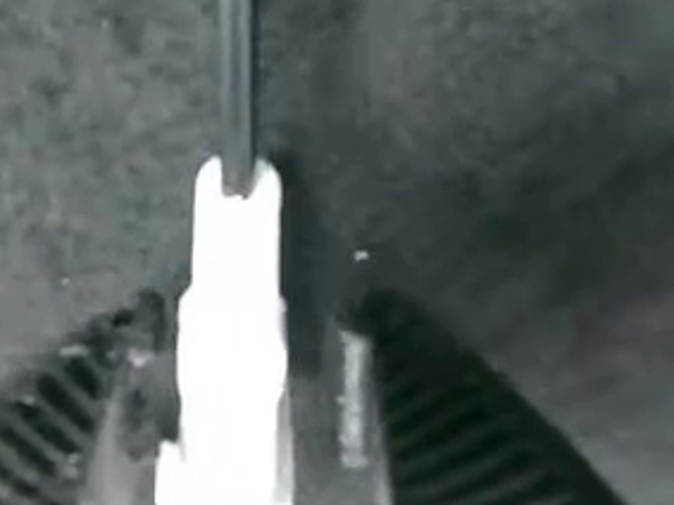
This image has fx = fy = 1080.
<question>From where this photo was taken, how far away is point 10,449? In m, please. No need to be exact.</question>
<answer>~0.10 m.</answer>
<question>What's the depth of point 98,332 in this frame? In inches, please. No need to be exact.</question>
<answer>~5 in.</answer>
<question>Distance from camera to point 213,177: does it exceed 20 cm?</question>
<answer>No.</answer>
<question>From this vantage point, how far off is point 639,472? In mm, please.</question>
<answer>~135 mm.</answer>
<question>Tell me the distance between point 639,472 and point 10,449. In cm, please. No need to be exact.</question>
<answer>~8 cm.</answer>
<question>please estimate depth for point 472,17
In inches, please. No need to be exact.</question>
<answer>~4 in.</answer>
